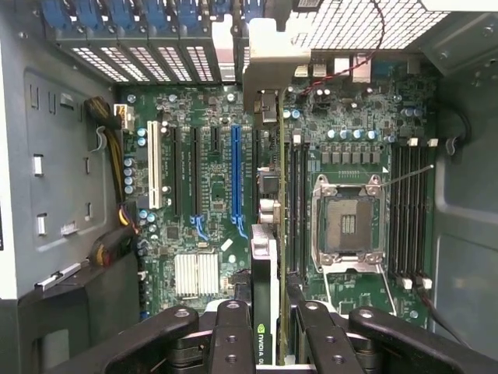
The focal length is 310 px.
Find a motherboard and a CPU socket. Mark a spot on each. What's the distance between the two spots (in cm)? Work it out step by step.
Motherboard: at (203, 179), depth ~ 31.5 cm
CPU socket: at (348, 227), depth ~ 31.9 cm
Difference across the image ~ 15.8 cm
Depth difference = 31.9 - 31.5 = 0.4 cm
Distance = sqrt(difference across the image**2 + depth difference**2) = sqrt(15.8**2 + 0.4**2) = 15.8 cm
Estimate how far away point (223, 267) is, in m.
0.320
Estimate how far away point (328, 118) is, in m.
0.313
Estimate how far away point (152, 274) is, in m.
0.321
